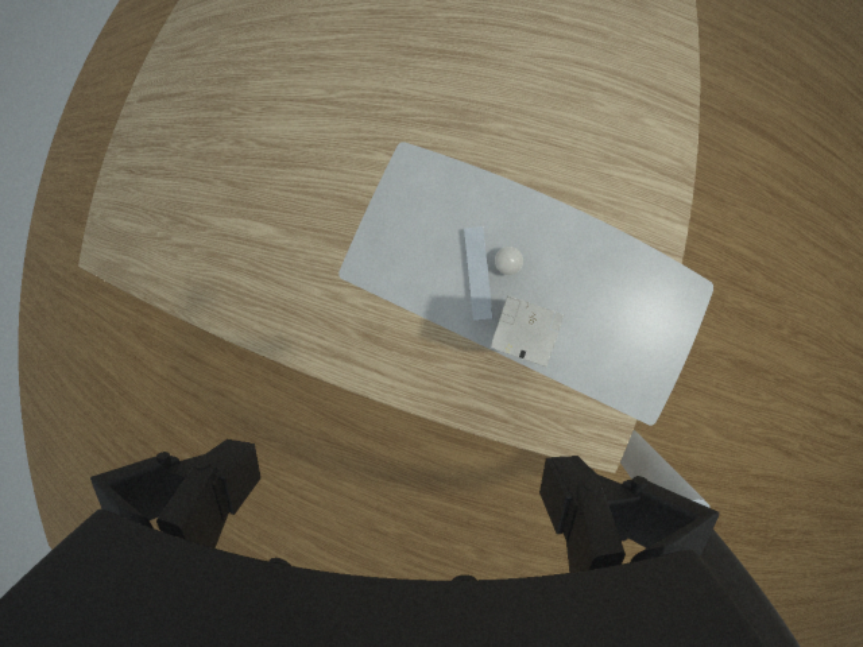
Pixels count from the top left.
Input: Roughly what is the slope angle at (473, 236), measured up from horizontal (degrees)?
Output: 0°.
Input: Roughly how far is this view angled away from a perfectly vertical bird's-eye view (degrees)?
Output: 11°.
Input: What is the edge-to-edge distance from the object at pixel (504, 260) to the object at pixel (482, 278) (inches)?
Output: 0.5 inches.
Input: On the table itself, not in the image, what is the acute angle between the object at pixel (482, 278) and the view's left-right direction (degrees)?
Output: 85°.
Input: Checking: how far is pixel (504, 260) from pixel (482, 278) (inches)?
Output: 1.9 inches.
